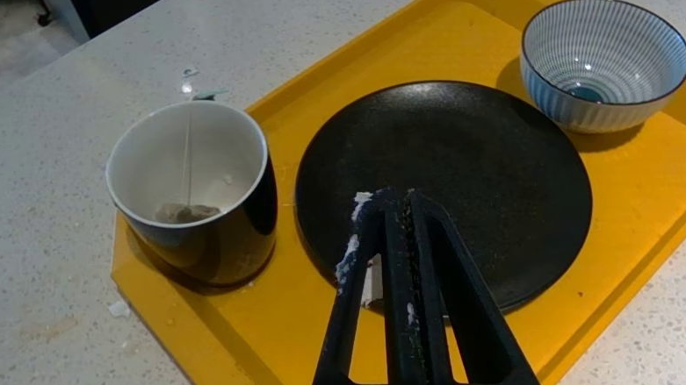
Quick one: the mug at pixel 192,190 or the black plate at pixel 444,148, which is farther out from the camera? The black plate
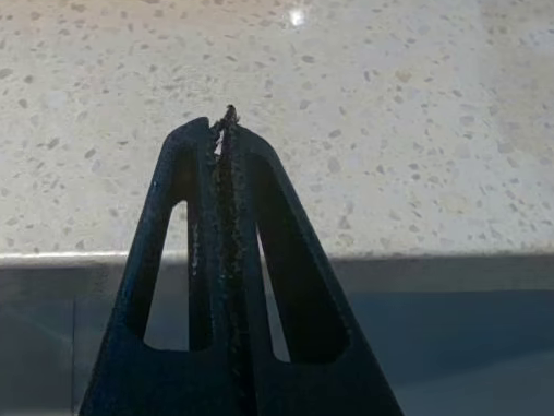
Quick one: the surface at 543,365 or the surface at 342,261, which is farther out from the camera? The surface at 543,365
